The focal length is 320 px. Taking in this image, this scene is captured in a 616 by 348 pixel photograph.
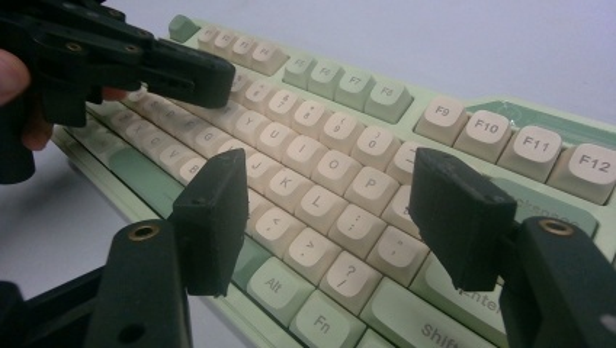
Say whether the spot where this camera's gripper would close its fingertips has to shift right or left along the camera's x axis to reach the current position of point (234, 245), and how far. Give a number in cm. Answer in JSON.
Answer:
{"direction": "left", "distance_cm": 2.9}

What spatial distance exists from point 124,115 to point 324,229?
0.153 meters

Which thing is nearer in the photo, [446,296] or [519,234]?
[519,234]

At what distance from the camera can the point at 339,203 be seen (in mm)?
134

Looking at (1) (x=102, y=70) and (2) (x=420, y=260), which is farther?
(1) (x=102, y=70)

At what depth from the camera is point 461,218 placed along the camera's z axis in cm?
7.3

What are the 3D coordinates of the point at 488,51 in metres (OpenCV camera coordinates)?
(0.124, -0.084, 0.214)

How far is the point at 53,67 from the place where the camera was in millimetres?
132

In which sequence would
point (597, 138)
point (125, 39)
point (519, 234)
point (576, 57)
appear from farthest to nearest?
point (576, 57), point (125, 39), point (597, 138), point (519, 234)

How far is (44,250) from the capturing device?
0.187 meters

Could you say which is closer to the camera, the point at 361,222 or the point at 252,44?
the point at 361,222

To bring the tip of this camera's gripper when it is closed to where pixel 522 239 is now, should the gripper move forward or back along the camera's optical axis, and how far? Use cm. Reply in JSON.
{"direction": "back", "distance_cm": 4.9}

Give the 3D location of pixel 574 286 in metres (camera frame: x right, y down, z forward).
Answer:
(0.043, 0.018, 0.050)

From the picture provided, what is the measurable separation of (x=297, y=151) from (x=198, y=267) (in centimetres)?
8.7

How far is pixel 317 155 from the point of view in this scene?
0.149 meters

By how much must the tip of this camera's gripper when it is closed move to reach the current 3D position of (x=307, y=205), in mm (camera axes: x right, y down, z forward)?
(-9, 7, 23)

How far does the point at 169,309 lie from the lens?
52 mm

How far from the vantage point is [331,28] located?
10.49 inches

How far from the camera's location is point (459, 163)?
0.083 m

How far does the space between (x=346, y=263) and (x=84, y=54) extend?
137 millimetres

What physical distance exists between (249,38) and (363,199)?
0.452 feet

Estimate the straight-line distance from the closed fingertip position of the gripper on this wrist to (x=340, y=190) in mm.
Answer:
28

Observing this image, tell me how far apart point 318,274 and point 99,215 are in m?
0.153

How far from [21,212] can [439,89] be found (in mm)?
286

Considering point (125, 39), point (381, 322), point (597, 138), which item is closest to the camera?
point (381, 322)

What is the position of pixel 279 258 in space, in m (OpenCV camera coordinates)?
(-0.011, 0.035, 0.129)

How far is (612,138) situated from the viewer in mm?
125
